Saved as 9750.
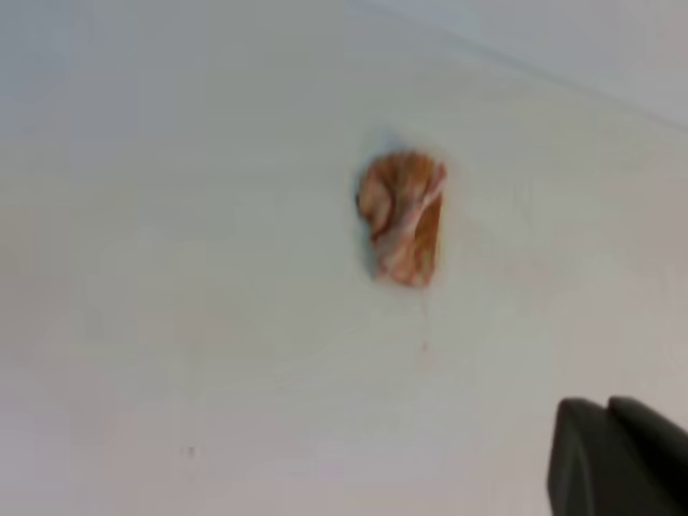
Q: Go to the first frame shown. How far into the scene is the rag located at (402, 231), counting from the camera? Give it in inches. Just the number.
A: 18.7
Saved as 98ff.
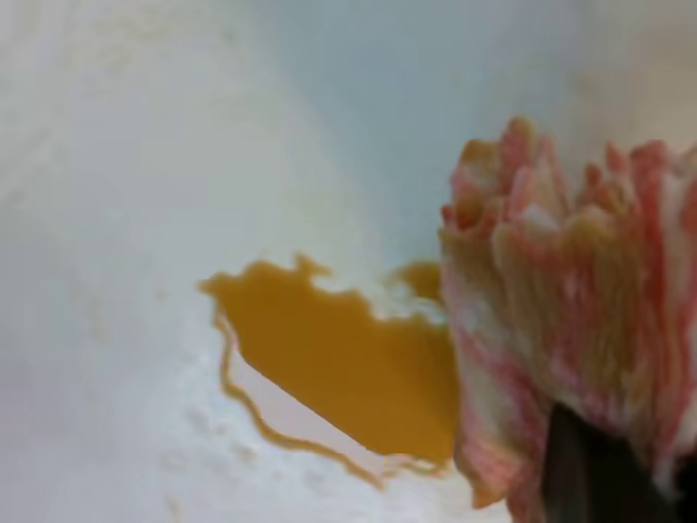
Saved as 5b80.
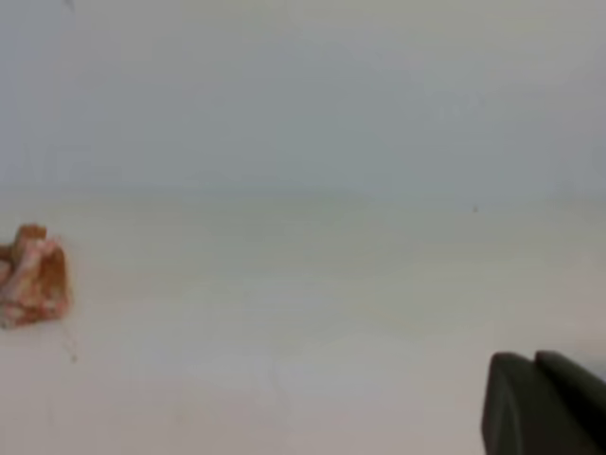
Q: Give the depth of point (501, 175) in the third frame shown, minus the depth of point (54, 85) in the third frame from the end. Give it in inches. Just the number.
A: 4.8
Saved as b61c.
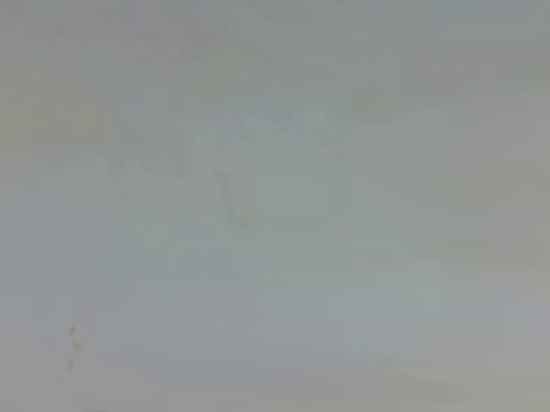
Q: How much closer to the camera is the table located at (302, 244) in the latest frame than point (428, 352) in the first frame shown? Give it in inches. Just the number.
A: 4.4
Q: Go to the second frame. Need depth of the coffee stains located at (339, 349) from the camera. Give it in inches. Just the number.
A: 7.7
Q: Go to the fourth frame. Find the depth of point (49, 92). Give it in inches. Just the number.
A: 17.3
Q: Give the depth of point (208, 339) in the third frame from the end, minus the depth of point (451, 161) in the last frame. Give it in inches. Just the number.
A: -8.1
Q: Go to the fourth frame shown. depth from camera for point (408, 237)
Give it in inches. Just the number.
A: 14.8
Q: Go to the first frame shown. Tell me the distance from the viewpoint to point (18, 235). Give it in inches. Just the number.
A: 19.4
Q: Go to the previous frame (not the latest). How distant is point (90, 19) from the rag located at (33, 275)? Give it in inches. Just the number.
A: 9.2
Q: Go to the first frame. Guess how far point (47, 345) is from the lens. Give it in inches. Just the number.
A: 18.7
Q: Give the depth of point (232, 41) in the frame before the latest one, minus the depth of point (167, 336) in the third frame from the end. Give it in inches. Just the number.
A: 12.3
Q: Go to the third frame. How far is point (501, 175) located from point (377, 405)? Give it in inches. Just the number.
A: 14.5
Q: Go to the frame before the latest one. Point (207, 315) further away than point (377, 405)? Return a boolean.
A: true
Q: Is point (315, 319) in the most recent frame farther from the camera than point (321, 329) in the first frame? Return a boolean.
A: false
